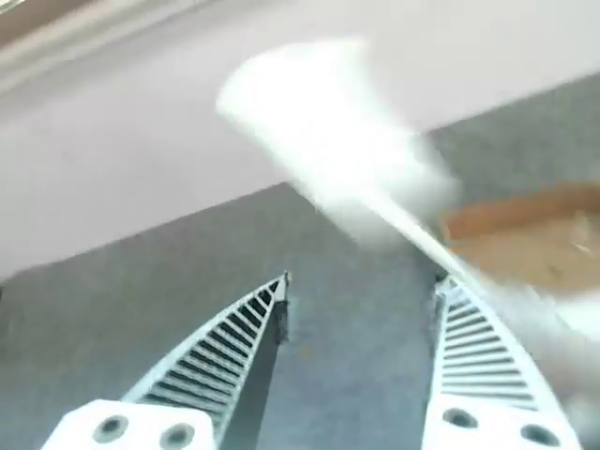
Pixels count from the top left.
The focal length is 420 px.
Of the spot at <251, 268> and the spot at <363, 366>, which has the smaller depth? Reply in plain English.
The nearer to the camera, of the spot at <251, 268> and the spot at <363, 366>, is the spot at <363, 366>.
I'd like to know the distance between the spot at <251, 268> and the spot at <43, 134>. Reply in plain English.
The spot at <251, 268> and the spot at <43, 134> are 0.245m apart.
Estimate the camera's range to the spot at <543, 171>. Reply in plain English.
The camera's distance to the spot at <543, 171> comes out to 0.417m.
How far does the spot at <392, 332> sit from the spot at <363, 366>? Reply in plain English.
The Euclidean distance from the spot at <363, 366> to the spot at <392, 332> measures 0.040m.
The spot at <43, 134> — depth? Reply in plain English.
Judging by eye, the spot at <43, 134> is 0.414m from the camera.
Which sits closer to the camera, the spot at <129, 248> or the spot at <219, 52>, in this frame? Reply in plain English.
Looking at the spot at <129, 248> and the spot at <219, 52>, what sits nearer the lens is the spot at <219, 52>.
